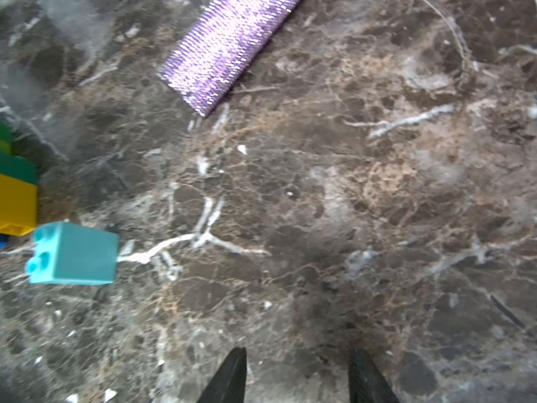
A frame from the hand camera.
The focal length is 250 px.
Lateral offset direction of the light blue brick relative to the TCP: left or right?
left
How far in front of the tool tip does the light blue brick sit along the gripper's axis, ignoring sideways offset, in centimeters? Digits only.
6.2
wrist camera vertical offset from the tool axis to the light blue brick
Report lengths in centimeters. Digits only. Positive means down.
-0.2
